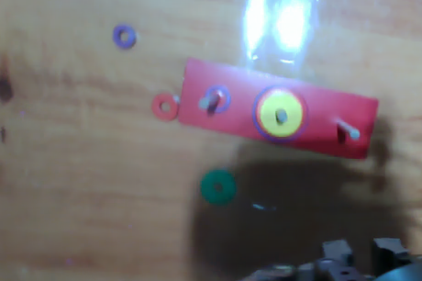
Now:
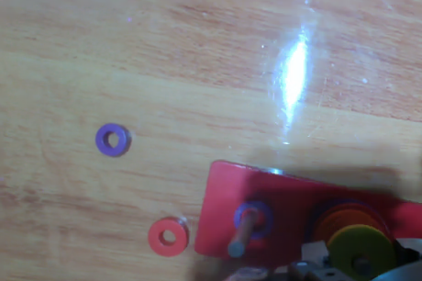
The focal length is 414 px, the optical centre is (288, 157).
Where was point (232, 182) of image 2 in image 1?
[203, 76]
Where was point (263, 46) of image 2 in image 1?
out of view
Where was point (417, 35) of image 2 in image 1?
out of view
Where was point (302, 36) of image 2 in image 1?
out of view
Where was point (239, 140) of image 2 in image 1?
[208, 44]
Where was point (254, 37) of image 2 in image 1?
out of view
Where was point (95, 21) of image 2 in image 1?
out of view
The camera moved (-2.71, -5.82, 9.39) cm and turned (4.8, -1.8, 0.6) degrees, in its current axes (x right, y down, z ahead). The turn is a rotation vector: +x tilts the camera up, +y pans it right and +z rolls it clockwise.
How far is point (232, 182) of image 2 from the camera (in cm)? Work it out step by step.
In image 1: (203, 76)
Lens distortion: small
Corrected for the turn = (203, 76) rotated by (-4.8, 1.8, -0.6) degrees = (217, 113)
Shift in y = 113 - 182 = -69 px
Pixels from centre = 113 - 157 = -44 px
Depth = (focal length * move down - pixels from centre * move ahead) / shift = (414 * (-5.82) - (-44) * 9.39) / (-69) = (-2409.48 - (-413.16)) / (-69) = -1996.32 / (-69) = 28.9 cm
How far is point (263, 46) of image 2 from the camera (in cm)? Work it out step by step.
In image 1: out of view, so can't triangulate
Estimated depth: about 28.7 cm
